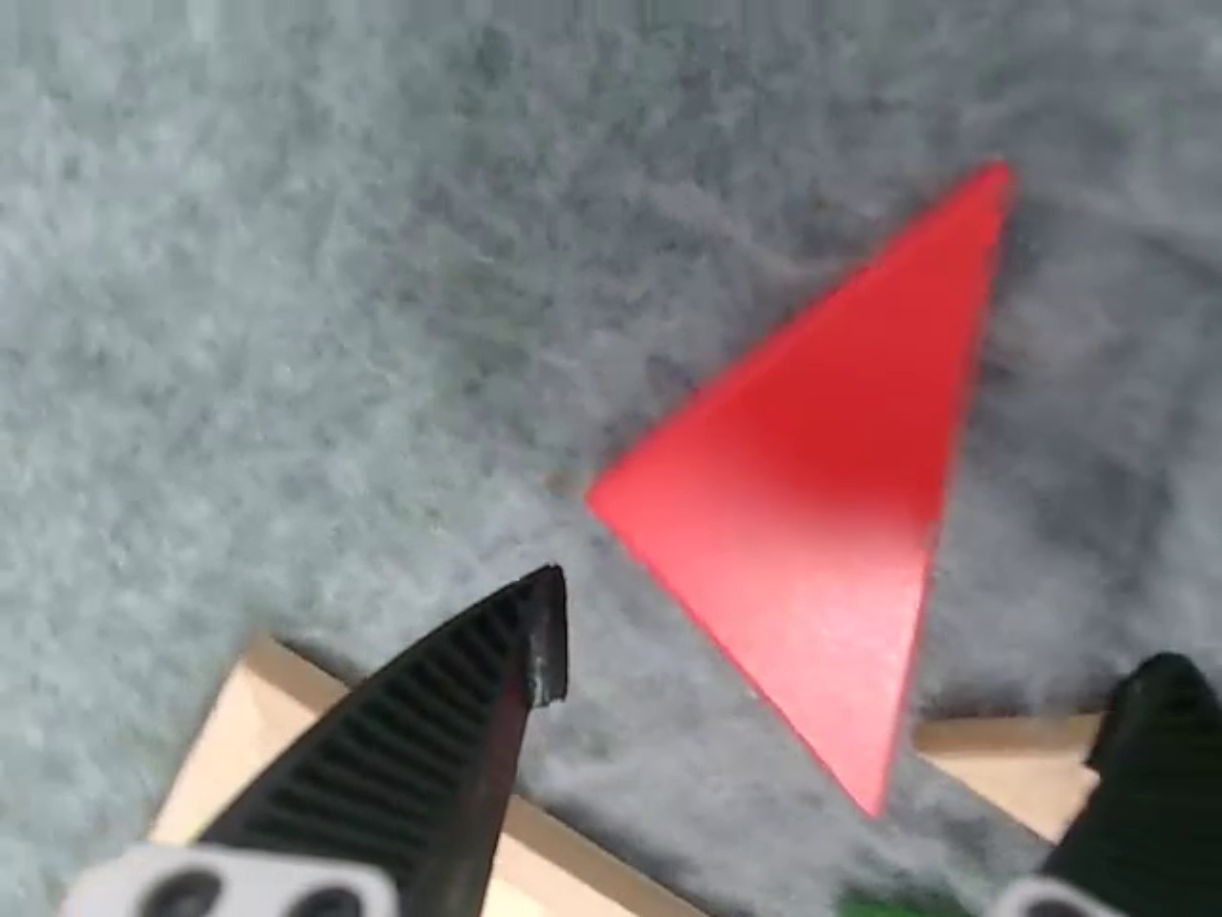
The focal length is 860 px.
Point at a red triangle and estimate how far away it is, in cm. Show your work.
Position in the image: (783, 501)
Opposite edges: (655, 430), (941, 489)
Span in pixels = √((941 - 655)² + (489 - 430)²) = 292 px
Real span ≈ 3.9 cm
Depth = focal length × real span / span in pixels = 860 × 3.9 / 292 = 11.5 cm
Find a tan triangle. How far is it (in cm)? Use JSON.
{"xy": [1020, 763], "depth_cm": 12.0}
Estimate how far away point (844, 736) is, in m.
0.125
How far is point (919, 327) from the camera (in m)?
0.106
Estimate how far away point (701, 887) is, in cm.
15.3
